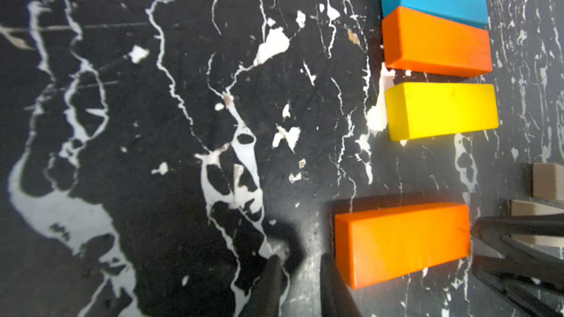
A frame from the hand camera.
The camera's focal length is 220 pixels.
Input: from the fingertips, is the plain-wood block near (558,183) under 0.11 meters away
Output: no
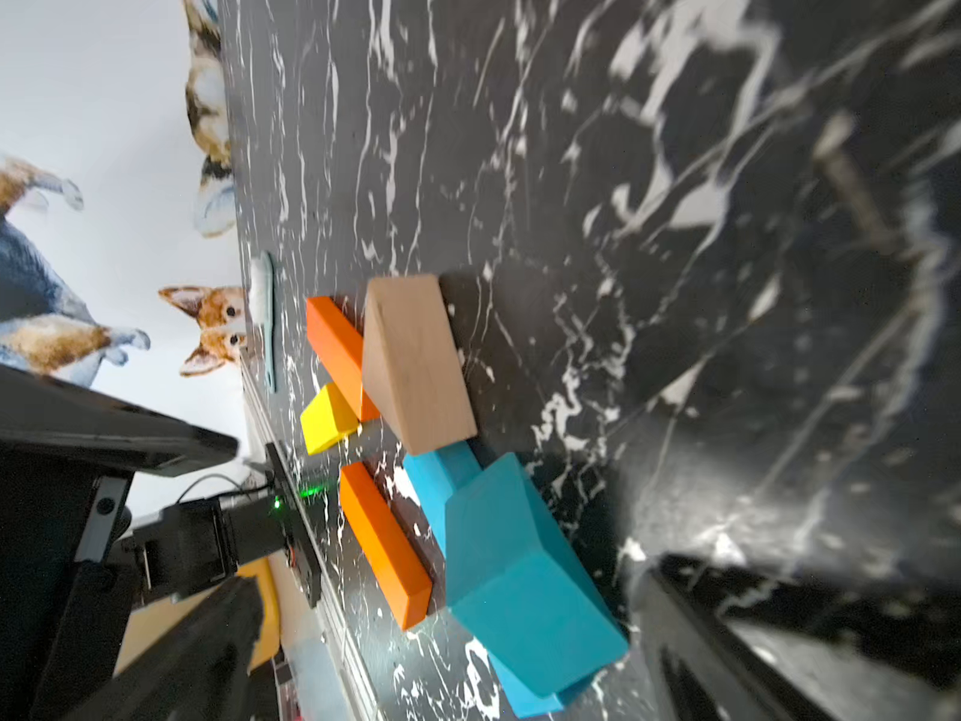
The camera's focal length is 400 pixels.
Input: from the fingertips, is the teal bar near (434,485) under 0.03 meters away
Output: no
